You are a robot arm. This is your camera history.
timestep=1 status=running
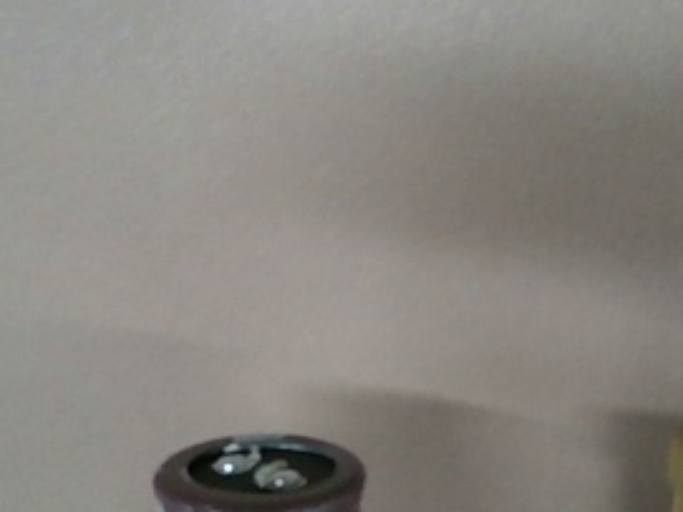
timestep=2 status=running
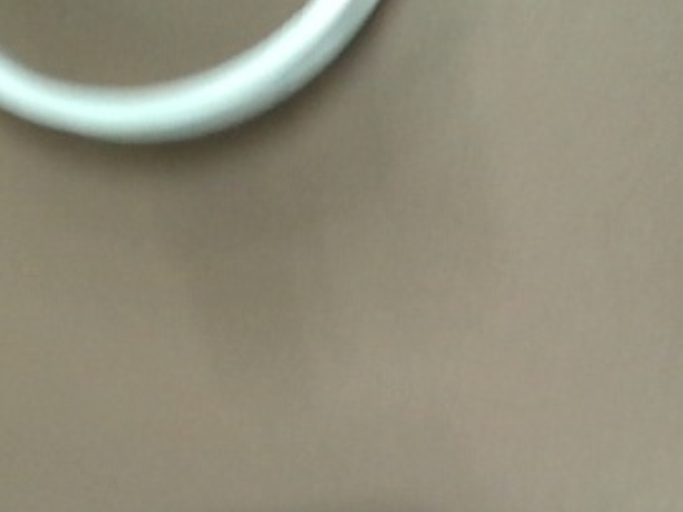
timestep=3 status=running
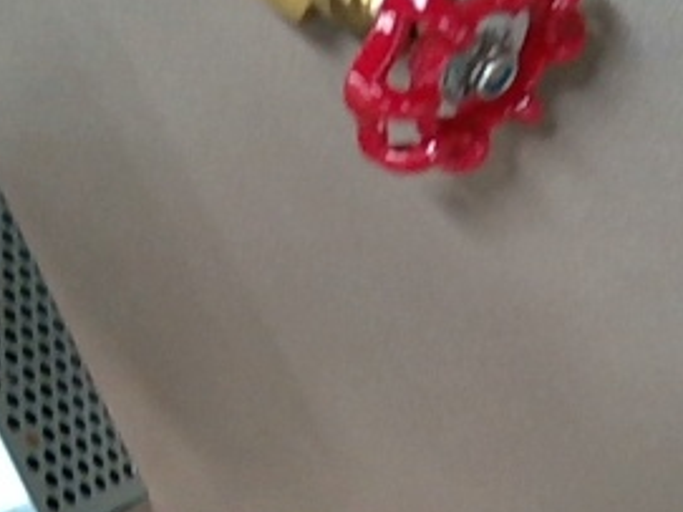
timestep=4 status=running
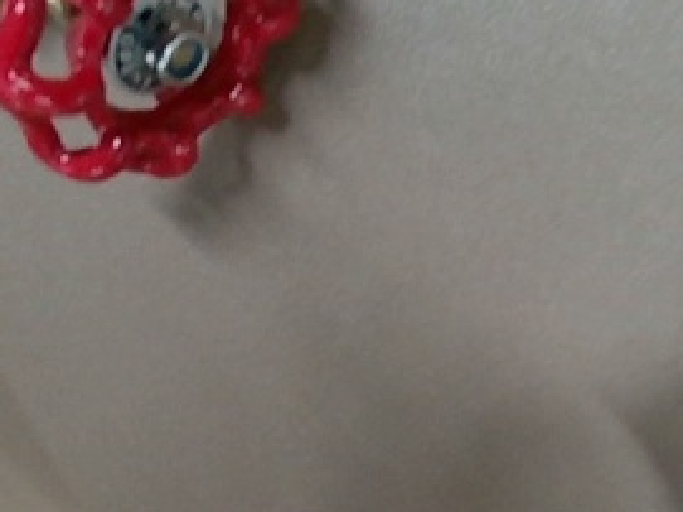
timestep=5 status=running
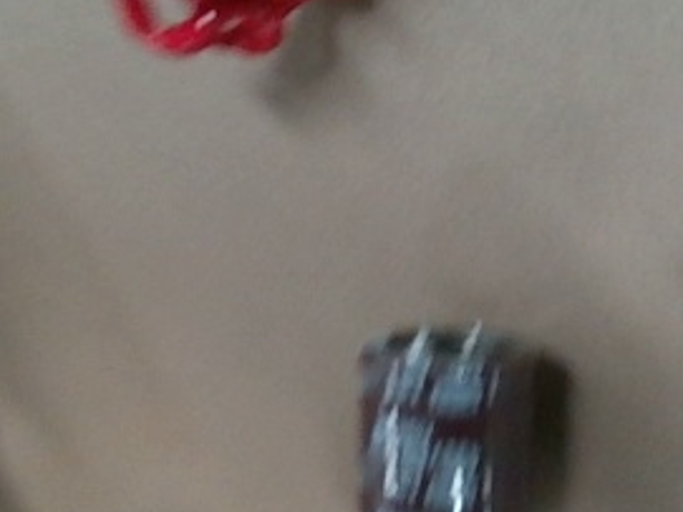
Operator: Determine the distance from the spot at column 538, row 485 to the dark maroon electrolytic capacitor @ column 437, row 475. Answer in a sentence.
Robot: They're about 3.0 cm apart.
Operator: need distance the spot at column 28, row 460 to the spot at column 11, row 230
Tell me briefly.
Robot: Around 5.5 cm, point to point.
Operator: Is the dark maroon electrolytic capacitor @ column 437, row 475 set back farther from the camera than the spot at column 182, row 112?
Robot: no
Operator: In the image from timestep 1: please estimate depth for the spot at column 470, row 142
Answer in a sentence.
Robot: That's 17.2 cm.
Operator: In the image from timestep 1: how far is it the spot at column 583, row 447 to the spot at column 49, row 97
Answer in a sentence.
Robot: My estimate is 11.9 cm.
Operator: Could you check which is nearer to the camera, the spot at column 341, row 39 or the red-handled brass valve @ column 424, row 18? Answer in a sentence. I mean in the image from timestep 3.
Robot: Pretty sure it's the red-handled brass valve @ column 424, row 18.
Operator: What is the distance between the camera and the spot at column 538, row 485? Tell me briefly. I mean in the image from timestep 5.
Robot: Roughly 17.8 cm.
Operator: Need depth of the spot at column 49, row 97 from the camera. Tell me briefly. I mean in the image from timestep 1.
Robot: Close to 18.6 cm.
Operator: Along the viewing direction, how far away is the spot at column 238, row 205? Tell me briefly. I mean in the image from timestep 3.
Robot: Roughly 23.4 cm from the viewpoint.
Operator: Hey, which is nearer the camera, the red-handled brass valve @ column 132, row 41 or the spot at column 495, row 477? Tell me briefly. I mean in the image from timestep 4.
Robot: The red-handled brass valve @ column 132, row 41, I think.
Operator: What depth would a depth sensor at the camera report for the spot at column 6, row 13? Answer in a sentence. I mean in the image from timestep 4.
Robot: I'd say 13.3 cm.
